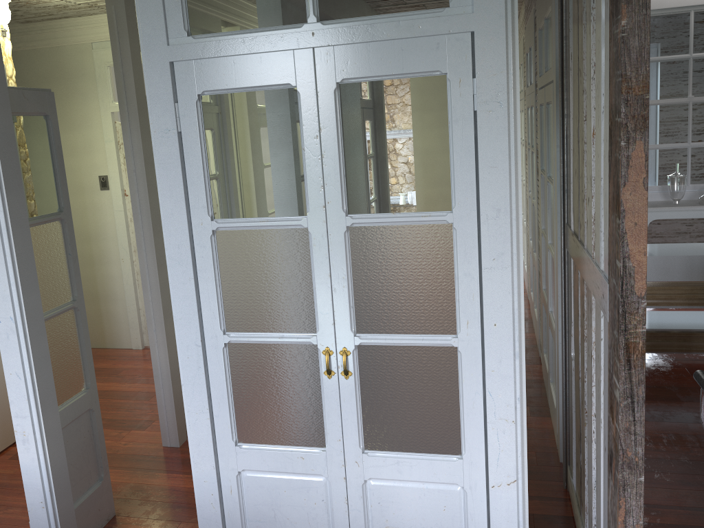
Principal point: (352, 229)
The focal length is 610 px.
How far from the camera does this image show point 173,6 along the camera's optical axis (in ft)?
6.86

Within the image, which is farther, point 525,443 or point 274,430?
point 274,430

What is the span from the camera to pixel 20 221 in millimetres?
2477

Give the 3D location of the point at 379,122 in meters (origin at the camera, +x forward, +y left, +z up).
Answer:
(2.02, -0.09, 0.36)

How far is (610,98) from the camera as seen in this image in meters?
1.72

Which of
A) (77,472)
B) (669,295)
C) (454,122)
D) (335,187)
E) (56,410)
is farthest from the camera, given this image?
(669,295)

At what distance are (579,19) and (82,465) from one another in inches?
118

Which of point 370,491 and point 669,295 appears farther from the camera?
point 669,295

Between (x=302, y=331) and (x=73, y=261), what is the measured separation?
137 cm

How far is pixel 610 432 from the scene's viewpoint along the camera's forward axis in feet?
6.18

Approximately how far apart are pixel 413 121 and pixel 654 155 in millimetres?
3308

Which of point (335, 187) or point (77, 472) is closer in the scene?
point (335, 187)

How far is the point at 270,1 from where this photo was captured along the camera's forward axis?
2031 mm

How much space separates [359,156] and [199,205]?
62 cm

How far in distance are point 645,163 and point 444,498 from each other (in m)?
1.37

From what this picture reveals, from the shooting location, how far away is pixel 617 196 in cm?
167

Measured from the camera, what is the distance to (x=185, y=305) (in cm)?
228

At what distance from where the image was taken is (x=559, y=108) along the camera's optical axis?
2.86 meters

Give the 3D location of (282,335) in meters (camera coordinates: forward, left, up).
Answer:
(2.23, 0.26, -0.39)

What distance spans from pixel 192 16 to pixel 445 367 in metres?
1.50

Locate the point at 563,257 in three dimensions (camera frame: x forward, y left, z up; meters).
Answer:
(2.94, -1.02, -0.13)

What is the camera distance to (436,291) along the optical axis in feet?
6.83

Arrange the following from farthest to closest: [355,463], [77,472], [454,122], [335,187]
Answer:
[77,472] → [355,463] → [335,187] → [454,122]
